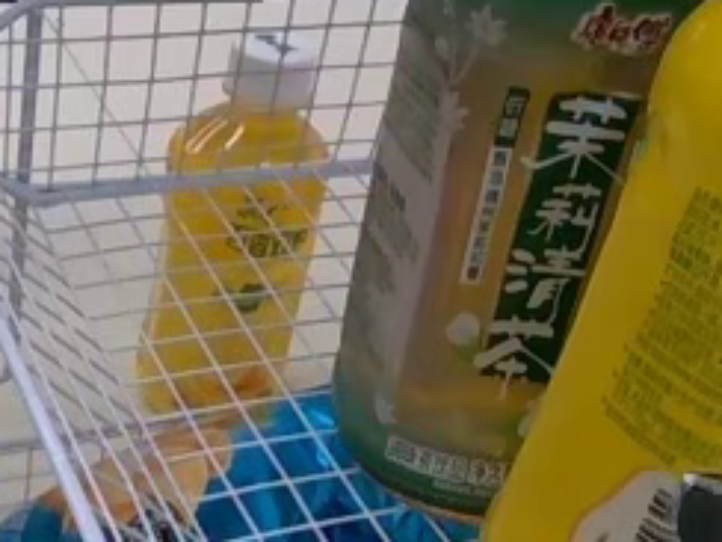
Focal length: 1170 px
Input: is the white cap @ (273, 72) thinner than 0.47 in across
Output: no
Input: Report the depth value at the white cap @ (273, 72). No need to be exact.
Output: 0.38 m
